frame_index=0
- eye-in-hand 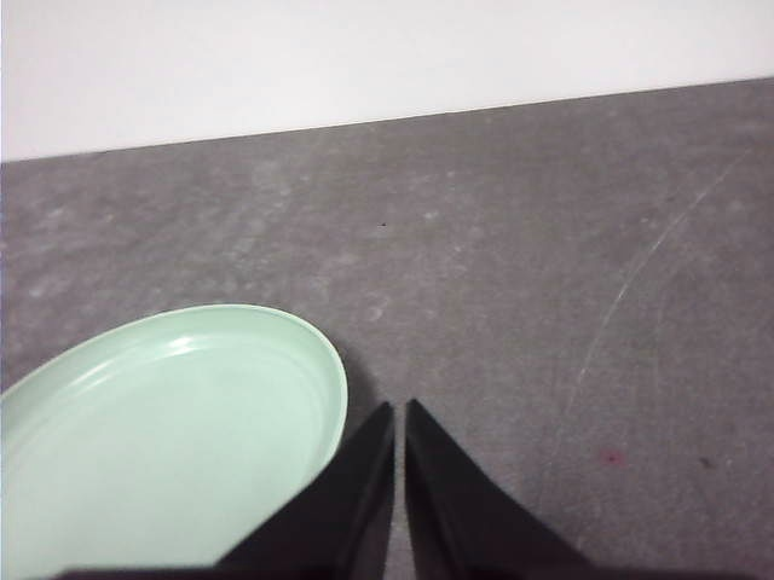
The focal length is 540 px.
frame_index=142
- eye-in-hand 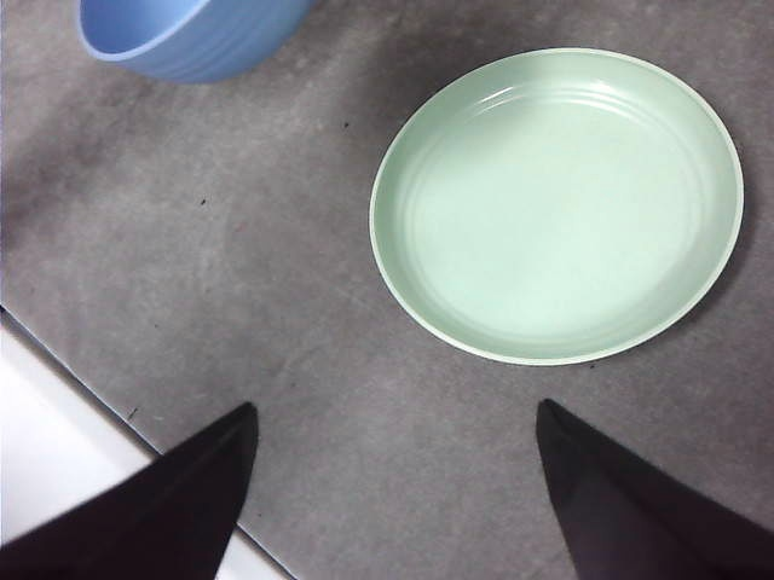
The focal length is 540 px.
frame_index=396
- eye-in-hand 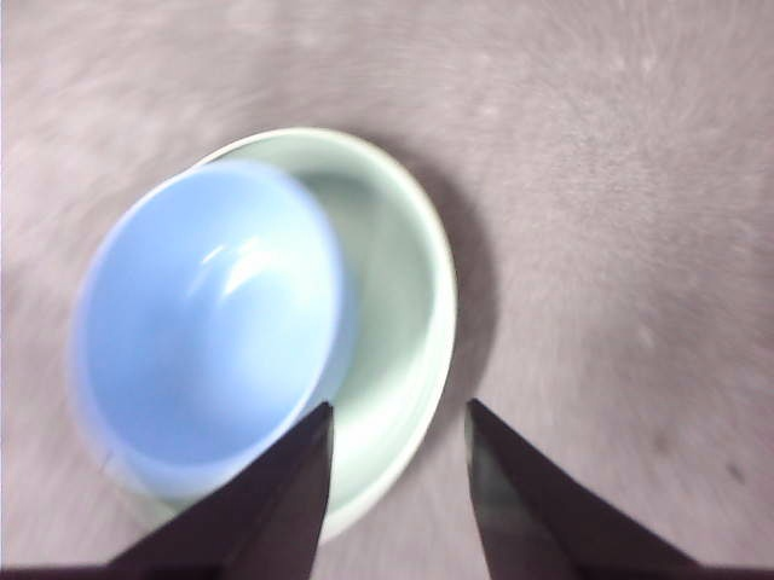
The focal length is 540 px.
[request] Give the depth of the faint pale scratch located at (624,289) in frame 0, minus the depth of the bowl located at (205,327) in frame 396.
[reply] 6.5 centimeters
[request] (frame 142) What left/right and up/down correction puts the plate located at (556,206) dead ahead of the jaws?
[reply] right: 9.5 centimeters, then up: 0.0 centimeters
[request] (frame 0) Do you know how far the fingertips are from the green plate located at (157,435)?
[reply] 21.9 centimeters
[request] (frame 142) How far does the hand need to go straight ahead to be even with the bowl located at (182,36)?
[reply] 15.6 centimeters
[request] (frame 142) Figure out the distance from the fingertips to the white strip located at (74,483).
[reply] 32.2 centimeters
